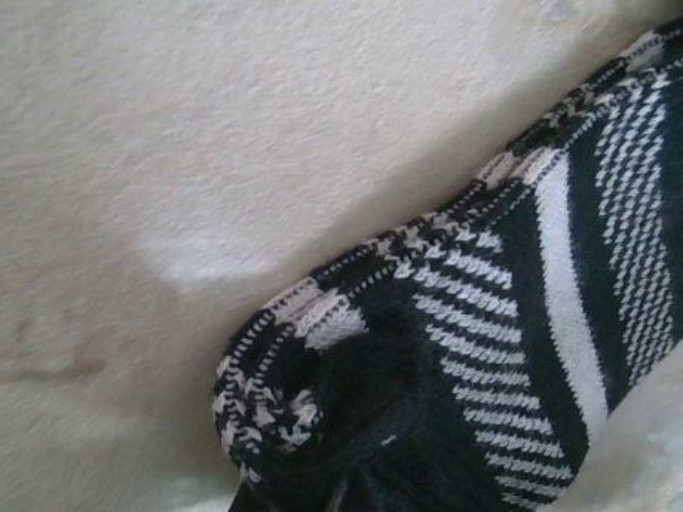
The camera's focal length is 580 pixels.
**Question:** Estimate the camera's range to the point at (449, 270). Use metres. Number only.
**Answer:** 0.093

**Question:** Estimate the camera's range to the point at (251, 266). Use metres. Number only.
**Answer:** 0.085

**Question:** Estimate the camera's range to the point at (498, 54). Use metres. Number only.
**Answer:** 0.099

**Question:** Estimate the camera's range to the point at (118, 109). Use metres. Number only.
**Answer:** 0.068

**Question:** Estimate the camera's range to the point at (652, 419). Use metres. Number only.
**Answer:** 0.177

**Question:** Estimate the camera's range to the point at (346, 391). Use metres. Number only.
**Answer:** 0.086

